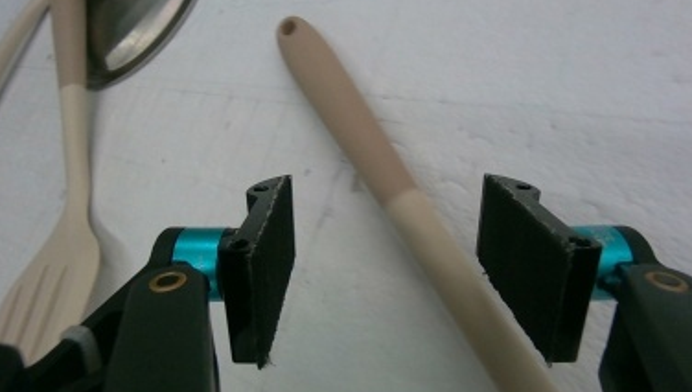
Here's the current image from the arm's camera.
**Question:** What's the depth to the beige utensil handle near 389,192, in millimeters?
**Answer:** 147

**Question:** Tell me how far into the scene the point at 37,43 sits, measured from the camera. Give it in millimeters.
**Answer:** 337

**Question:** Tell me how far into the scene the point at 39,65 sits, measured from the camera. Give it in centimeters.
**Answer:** 32.2

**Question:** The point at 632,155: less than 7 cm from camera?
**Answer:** no

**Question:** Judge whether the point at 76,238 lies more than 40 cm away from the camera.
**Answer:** no

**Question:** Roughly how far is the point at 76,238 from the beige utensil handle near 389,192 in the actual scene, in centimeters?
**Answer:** 17.6

